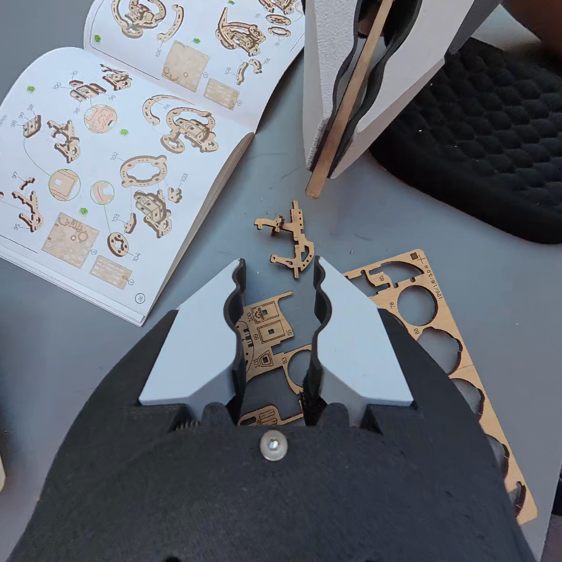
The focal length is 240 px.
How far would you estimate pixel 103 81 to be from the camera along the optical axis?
6.13 inches

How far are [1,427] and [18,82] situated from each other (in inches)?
8.18

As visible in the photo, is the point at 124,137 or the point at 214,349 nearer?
the point at 214,349

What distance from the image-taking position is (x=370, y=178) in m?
0.17

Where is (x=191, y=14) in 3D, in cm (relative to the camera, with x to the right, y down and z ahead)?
(-6.6, -19.6, 17.4)

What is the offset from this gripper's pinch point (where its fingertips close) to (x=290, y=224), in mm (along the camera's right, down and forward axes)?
(7, -22, 1)

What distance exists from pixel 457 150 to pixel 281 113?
126 mm

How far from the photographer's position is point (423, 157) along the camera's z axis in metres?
0.16

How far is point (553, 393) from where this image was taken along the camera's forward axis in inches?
6.02

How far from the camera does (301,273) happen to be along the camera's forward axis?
0.16m

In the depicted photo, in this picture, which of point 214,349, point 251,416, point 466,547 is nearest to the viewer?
point 466,547

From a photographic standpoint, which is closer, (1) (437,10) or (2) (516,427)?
(1) (437,10)

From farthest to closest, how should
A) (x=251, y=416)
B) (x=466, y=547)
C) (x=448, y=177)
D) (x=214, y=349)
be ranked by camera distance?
(x=448, y=177)
(x=251, y=416)
(x=214, y=349)
(x=466, y=547)

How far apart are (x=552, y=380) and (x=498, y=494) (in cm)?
17.4

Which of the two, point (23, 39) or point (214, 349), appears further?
point (23, 39)

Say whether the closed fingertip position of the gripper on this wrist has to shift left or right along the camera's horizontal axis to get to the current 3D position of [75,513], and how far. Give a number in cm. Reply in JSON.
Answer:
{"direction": "left", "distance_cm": 3.6}

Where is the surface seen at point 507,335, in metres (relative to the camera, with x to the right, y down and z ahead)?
(0.152, 0.036, 0.158)

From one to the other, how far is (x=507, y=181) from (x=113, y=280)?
0.861 feet

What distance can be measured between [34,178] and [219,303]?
0.514 feet

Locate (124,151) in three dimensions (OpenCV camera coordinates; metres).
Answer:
(-0.098, -0.081, 0.148)

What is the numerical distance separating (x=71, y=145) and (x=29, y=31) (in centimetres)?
11.5

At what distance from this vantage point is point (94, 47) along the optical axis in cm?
17.1

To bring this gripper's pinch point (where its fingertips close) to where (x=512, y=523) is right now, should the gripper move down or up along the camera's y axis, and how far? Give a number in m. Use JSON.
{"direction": "down", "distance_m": 0.059}

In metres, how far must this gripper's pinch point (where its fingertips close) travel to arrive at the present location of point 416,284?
0.09

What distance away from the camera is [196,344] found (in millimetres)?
78

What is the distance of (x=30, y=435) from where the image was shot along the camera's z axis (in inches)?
5.18

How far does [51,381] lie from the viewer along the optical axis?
0.448ft
